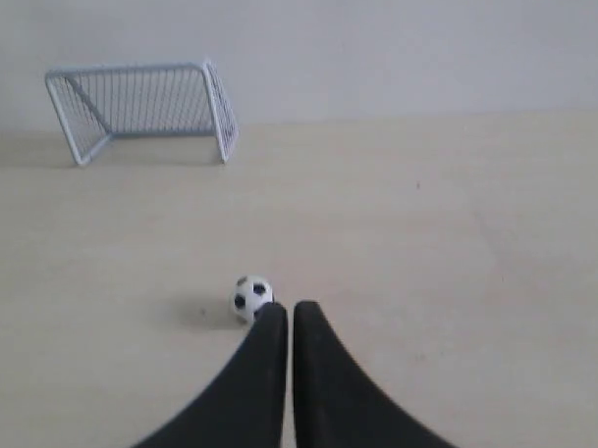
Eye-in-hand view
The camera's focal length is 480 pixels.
Estimate depth: pixel (301, 185). Report lengths in millimeters. Digits only.
558
Next, the distance between pixel (139, 70) and pixel (301, 185). Report lengths in millimeters. Digits only.
228
depth check: pixel (139, 70) beyond pixel (39, 330)? (Y/N)
Y
Is the distance from the camera to pixel (189, 320) greater than the distance to pixel (78, 104)? (Y/N)
N
Pixel (3, 191) — depth (millimeters)? Digits only.
611
Range to pixel (20, 39) (millimeters)? Digits only.
658
Next, the distance between pixel (20, 39) and pixel (78, 104). Report lengths in millimeters. Digits only.
133
